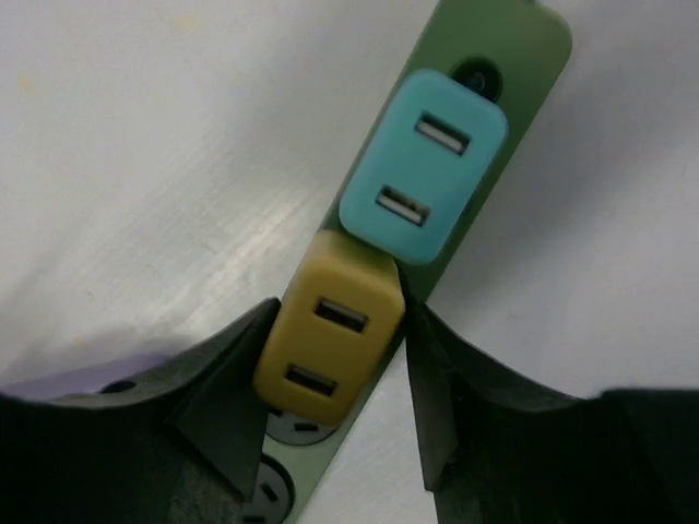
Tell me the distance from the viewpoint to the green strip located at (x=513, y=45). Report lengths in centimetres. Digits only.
13.4
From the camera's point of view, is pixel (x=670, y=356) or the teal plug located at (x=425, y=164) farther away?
pixel (x=670, y=356)
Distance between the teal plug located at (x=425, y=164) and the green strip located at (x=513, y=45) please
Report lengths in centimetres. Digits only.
7.0
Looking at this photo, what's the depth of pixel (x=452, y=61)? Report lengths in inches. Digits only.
5.3
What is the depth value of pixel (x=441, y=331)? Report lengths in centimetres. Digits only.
11.3
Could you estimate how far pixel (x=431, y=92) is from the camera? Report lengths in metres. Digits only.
0.092
